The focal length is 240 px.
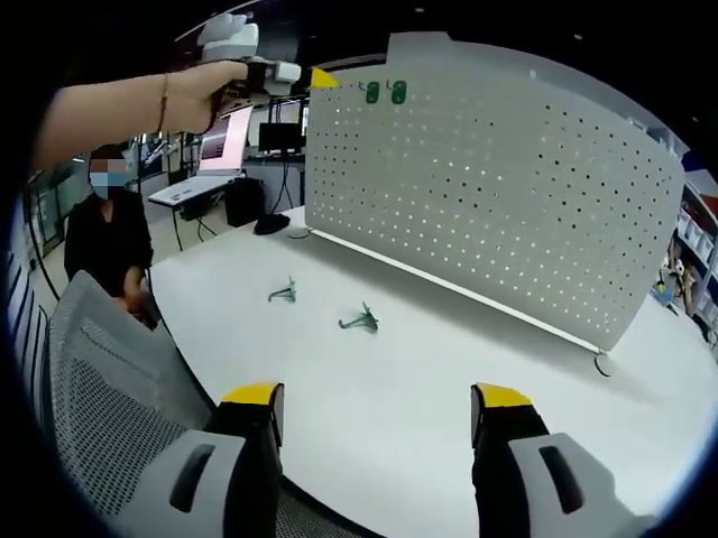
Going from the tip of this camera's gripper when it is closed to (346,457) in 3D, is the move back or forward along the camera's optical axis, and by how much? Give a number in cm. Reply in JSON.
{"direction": "forward", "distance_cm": 3.3}

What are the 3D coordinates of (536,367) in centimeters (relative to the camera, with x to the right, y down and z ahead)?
(22.8, 12.8, 25.4)

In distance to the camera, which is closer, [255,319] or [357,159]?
[255,319]

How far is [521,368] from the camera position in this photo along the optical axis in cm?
25.5

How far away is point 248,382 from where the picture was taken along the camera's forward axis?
0.690ft

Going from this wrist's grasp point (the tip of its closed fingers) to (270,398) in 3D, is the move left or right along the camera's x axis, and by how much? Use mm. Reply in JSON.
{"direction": "left", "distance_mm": 55}

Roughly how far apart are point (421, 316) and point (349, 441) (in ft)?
0.666

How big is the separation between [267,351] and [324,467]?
151 millimetres

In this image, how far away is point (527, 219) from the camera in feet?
0.922

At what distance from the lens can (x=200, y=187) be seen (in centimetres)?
53.2

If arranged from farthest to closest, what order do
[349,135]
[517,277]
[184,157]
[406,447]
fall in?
[184,157] > [349,135] > [517,277] > [406,447]

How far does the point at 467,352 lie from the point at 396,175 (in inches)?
11.64

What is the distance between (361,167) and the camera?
402mm

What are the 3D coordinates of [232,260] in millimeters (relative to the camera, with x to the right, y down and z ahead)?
(-278, -29, 413)

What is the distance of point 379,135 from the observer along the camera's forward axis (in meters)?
0.355

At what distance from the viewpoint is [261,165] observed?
85.13 inches

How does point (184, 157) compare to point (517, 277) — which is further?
point (184, 157)

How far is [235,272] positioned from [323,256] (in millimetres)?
176

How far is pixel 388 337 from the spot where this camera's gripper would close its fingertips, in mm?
168

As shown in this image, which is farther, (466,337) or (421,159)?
(421,159)

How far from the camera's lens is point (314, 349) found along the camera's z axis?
0.266 meters

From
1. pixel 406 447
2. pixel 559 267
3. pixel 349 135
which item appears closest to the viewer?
pixel 406 447

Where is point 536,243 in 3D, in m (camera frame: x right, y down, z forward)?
(0.241, -0.046, 0.286)

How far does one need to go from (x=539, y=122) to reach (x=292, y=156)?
2.840m

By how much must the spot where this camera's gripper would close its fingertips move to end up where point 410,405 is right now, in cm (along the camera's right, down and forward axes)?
(2.7, 7.7, 8.6)

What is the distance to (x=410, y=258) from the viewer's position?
42.7 centimetres

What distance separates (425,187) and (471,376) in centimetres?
28.3
